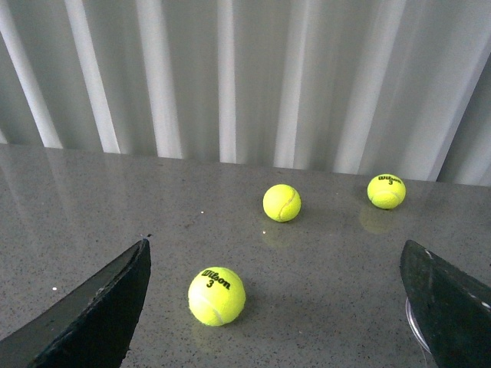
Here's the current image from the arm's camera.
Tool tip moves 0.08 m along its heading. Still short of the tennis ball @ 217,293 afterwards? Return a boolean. True
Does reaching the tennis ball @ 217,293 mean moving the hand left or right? Left.
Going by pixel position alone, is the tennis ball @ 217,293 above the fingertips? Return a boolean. False.
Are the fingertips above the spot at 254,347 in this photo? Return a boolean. True.
